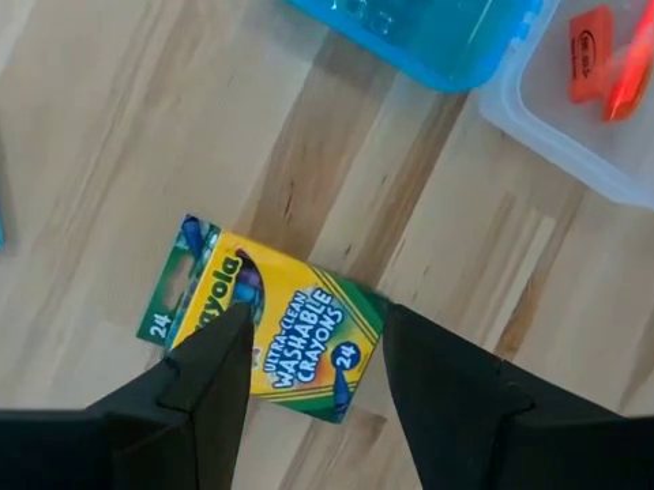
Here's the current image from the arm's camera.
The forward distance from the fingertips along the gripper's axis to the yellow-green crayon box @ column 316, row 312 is 10.7 cm.
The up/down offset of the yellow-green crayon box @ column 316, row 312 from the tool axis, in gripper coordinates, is 5.3 cm down.
